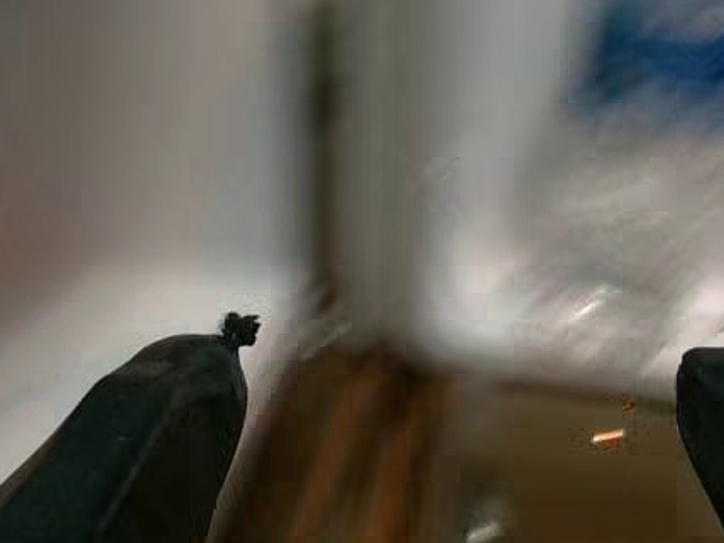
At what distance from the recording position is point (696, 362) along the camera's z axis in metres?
0.097

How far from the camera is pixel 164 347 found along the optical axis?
0.092m

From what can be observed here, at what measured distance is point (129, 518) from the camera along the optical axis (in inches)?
2.47

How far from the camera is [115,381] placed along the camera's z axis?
7.9 cm

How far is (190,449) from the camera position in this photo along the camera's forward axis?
0.076 meters

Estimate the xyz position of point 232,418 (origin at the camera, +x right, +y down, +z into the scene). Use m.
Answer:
(-0.017, 0.020, 0.093)

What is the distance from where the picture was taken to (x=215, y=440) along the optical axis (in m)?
0.084

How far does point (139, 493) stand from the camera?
6.5 cm

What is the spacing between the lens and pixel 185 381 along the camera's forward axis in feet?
0.263

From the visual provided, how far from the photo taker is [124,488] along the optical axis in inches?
2.48
